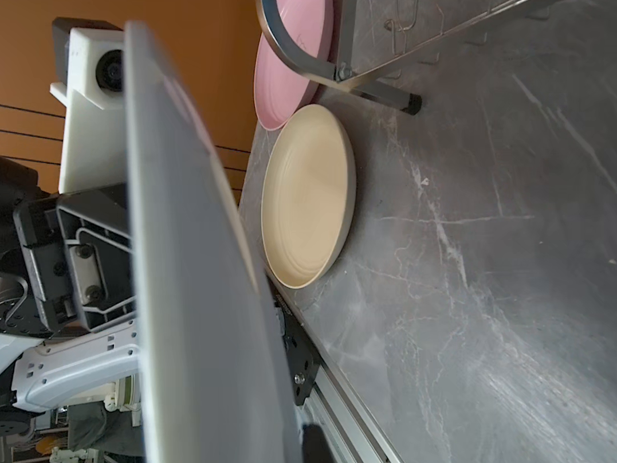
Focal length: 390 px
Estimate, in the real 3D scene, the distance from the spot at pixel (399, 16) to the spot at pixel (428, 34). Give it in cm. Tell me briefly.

Just about 4.9cm.

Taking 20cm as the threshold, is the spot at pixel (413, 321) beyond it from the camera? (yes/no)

Yes.

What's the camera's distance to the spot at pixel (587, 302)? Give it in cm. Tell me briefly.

Looks like 22.1cm.

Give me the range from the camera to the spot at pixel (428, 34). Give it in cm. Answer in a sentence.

It's roughly 33.1cm from the lens.

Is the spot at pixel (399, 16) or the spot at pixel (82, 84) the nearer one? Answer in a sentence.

It looks like the spot at pixel (82, 84) is nearer.

